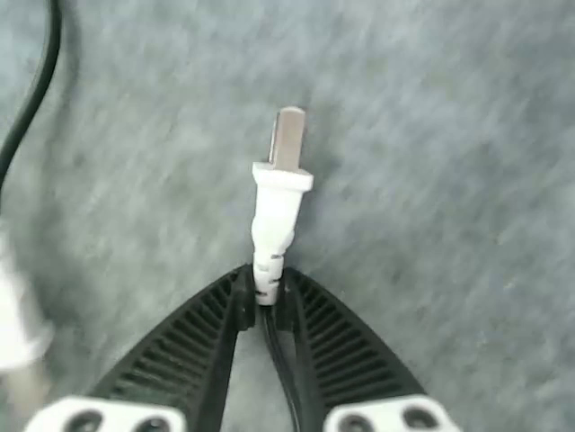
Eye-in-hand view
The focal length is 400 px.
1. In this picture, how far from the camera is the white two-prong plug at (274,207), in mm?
about 111 millimeters
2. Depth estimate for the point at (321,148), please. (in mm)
about 128 millimeters
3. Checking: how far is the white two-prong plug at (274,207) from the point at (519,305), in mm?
about 83 millimeters
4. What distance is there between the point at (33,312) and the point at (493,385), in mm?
about 138 millimeters
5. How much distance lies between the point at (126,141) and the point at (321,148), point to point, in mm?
about 62 millimeters
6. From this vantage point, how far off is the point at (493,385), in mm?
about 127 millimeters
